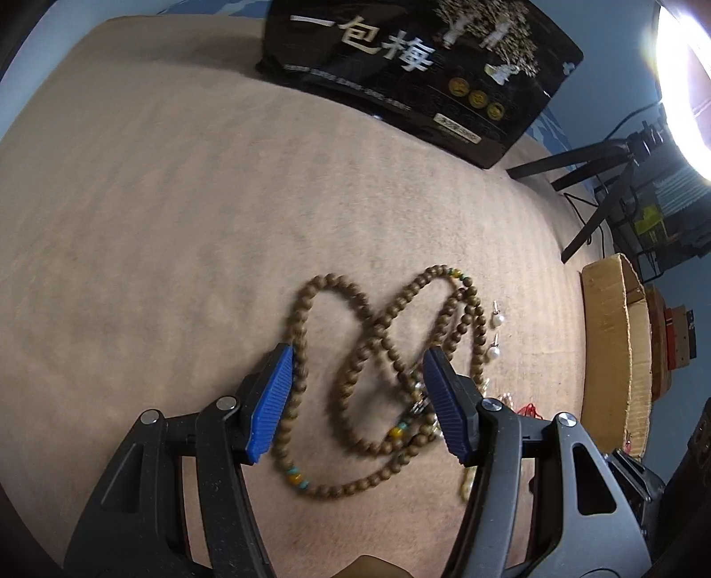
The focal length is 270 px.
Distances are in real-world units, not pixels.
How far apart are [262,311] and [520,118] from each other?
25.4 cm

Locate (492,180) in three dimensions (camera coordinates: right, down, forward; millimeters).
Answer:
(134, -98, 234)

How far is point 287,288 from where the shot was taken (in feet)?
0.428

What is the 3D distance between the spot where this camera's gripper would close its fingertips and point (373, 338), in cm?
1.1

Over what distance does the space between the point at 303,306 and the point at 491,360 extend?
0.130m

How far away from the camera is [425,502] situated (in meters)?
0.117

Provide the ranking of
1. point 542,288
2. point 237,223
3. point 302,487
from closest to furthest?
point 302,487 → point 237,223 → point 542,288

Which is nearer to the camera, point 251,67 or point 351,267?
point 351,267

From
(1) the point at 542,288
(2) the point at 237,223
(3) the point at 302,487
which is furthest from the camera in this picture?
(1) the point at 542,288

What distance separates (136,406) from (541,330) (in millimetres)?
284

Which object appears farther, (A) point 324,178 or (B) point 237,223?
(A) point 324,178

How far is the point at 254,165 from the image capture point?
0.144 meters

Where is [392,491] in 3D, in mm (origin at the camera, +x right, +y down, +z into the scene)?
(20, 114, 115)

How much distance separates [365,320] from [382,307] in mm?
13

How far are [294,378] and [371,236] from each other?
89mm

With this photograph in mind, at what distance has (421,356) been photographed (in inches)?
5.73

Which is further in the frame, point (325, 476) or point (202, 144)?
point (202, 144)

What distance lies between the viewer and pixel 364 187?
0.551 ft

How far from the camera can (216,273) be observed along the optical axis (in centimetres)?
11.9

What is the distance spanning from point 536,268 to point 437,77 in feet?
0.624

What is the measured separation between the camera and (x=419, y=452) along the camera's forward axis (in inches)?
5.00

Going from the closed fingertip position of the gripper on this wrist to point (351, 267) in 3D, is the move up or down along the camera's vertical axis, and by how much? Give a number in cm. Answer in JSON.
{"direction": "up", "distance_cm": 4.1}

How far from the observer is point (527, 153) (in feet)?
0.993

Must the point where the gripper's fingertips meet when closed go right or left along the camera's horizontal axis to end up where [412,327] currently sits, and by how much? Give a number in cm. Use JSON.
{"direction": "right", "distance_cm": 3.2}

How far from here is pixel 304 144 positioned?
16.2 cm

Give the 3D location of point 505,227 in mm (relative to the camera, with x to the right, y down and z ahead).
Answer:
(134, -47, 216)

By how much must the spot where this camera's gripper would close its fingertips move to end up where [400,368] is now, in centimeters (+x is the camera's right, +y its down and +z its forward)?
(2.2, 1.0, 0.2)
